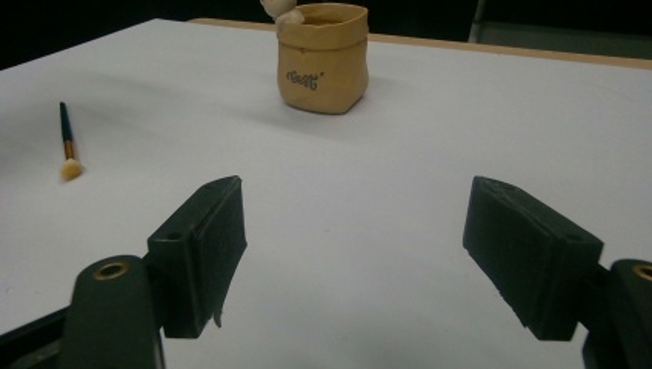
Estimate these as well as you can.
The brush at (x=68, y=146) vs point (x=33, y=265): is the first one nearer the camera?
No.
